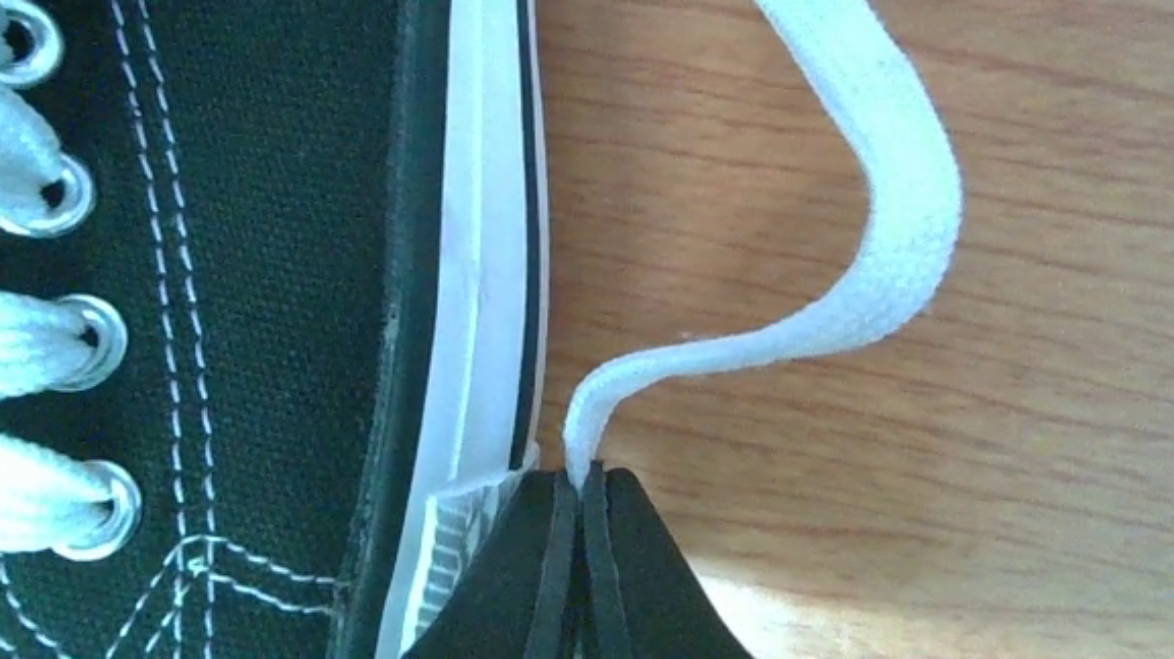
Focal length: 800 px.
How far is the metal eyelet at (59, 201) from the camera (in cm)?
9.8
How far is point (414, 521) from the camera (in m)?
0.10
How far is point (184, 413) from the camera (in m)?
0.10
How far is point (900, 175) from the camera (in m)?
0.10
